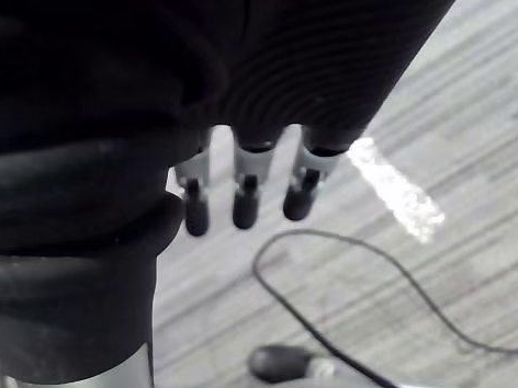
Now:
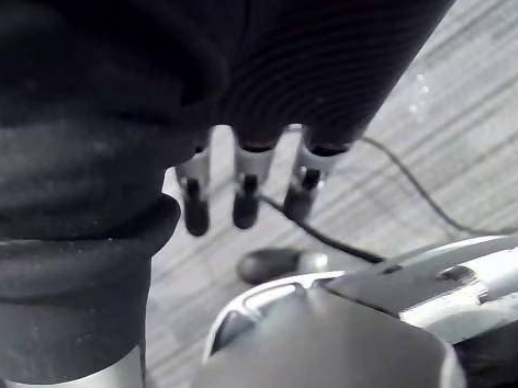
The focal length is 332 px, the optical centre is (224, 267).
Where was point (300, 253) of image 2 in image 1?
[310, 355]
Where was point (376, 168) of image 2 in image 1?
[386, 280]
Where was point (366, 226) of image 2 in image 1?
[376, 333]
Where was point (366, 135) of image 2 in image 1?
[376, 249]
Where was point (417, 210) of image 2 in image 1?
[429, 323]
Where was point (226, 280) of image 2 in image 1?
[234, 373]
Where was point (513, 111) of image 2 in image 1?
[514, 241]
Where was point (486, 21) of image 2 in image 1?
[482, 165]
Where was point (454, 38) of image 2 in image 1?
[454, 177]
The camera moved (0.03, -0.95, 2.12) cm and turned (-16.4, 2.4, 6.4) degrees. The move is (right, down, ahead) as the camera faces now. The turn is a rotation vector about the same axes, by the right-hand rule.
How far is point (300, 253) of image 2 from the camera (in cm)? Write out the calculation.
Match in image 1: (310, 355)
Lens distortion: small
Without the rotation = (310, 355) rotated by (16.4, -2.4, -6.4) degrees = (297, 249)
Parallax in y = 249 − 253 = -4 px, too small to triangulate
Estimated depth ≈ 55.0 cm
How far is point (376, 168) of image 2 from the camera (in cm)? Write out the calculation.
Match in image 1: (386, 280)
Lens distortion: small
Without the rotation = (386, 280) rotated by (16.4, -2.4, -6.4) degrees = (370, 166)
Parallax in x = 370 − 376 = -6 px, too small to triangulate
Estimated depth ≈ 50.4 cm
